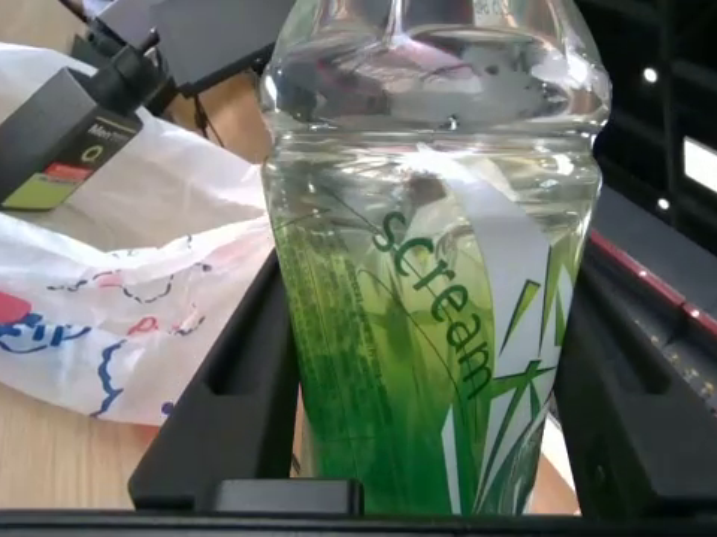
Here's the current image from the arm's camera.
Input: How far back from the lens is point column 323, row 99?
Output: 81 millimetres.
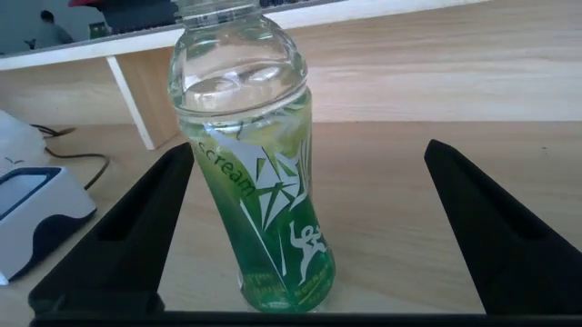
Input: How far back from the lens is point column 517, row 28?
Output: 317 millimetres.
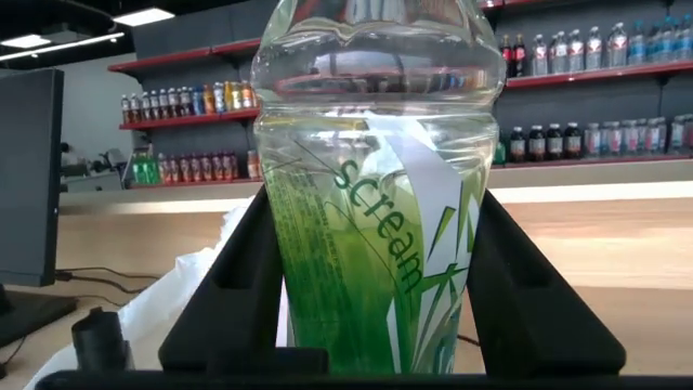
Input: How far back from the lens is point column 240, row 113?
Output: 2083 millimetres.
